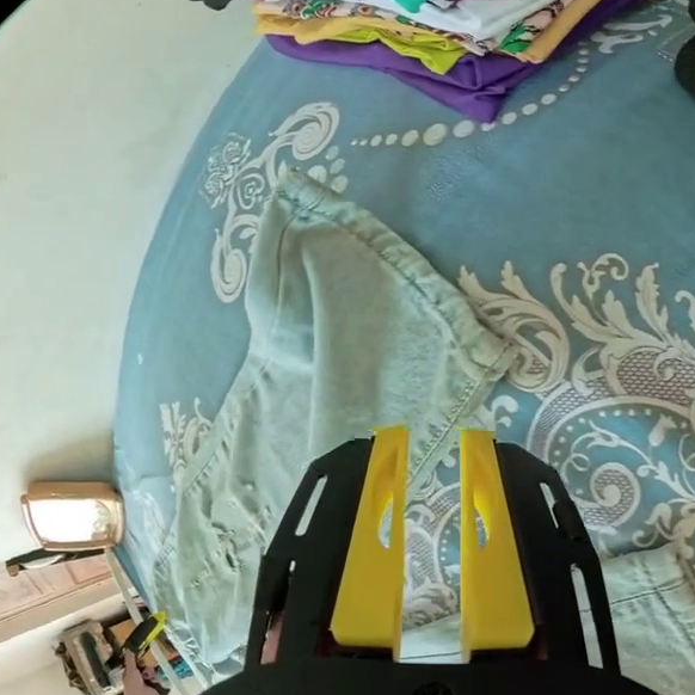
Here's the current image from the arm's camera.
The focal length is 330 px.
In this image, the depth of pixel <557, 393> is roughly 14.8 centimetres.
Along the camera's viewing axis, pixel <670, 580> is 8.7 centimetres out.
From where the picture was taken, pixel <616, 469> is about 12.2 centimetres away.
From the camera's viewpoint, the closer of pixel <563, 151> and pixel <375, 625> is pixel <375, 625>.
